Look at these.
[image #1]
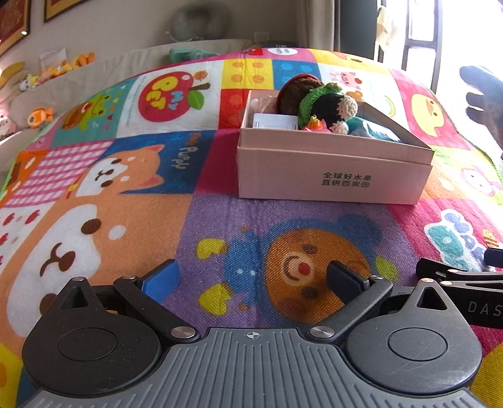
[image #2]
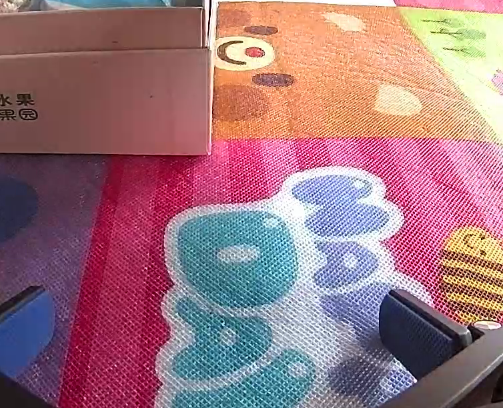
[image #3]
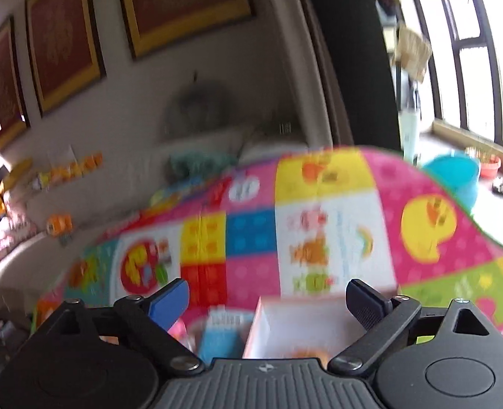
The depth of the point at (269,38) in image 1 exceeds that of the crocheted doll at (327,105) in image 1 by 82.6 centimeters.
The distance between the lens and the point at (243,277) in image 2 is 16.9 centimeters.
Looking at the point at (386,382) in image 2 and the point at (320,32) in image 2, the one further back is the point at (320,32) in image 2.
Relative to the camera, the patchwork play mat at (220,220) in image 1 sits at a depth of 19.9 centimeters.
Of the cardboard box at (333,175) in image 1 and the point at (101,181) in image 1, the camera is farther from the point at (101,181) in image 1.
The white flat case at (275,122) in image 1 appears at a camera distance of 23.6 centimeters.
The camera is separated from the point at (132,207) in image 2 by 19.3 centimeters.
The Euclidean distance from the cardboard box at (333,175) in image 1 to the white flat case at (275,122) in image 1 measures 8.6 centimeters.
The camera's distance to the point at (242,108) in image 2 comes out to 25.1 centimeters.
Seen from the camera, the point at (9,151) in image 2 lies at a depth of 20.9 centimeters.
